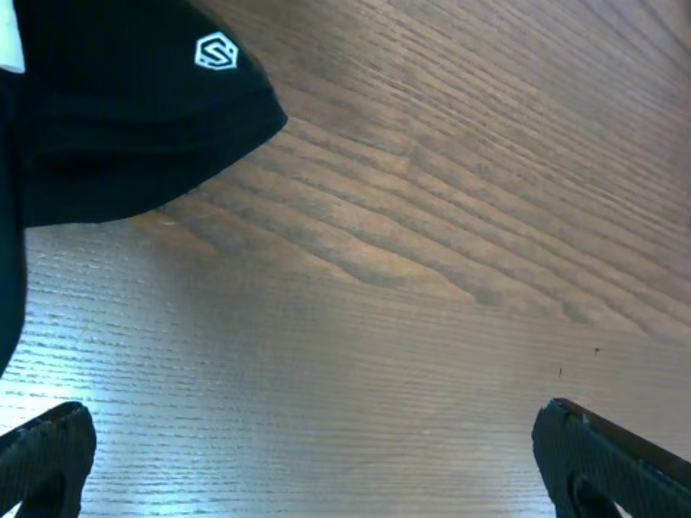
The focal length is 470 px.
Operator: How far left/right, up/down and in/out from the fingertips is the black cloth at pixel (x=79, y=141)?
Robot: left by 8.6 centimeters, then up by 3.6 centimeters, then forward by 10.0 centimeters
Operator: Can you tell how far the small white logo is from the camera?
Robot: approx. 19.3 centimeters
Operator: vertical offset, wrist-cam image, gripper line to the small white logo
Robot: up by 6.5 centimeters
Operator: Exercise: find the lateral displacement from the fingertips to the small white logo.
Robot: left by 4.0 centimeters
